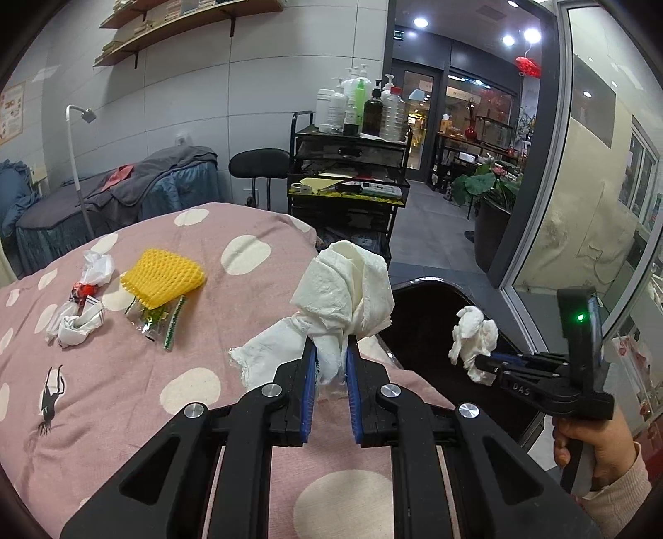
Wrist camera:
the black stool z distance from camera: 98.0 cm
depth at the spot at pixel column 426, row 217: 275.0 cm
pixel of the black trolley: column 348, row 187
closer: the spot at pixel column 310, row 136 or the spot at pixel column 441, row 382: the spot at pixel column 441, row 382
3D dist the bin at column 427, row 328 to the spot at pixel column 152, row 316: 44.9 cm
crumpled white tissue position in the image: column 344, row 286
